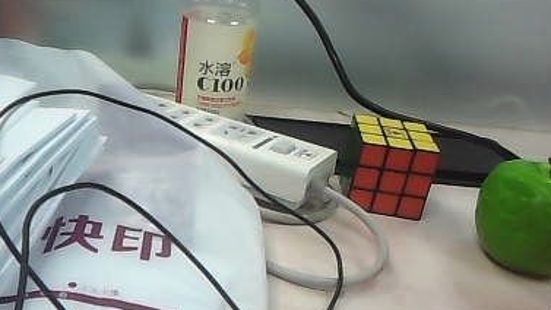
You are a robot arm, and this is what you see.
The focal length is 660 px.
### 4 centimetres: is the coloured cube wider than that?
Yes

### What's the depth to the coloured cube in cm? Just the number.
48.9

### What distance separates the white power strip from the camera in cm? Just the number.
48.7

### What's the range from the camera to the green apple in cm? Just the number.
42.6

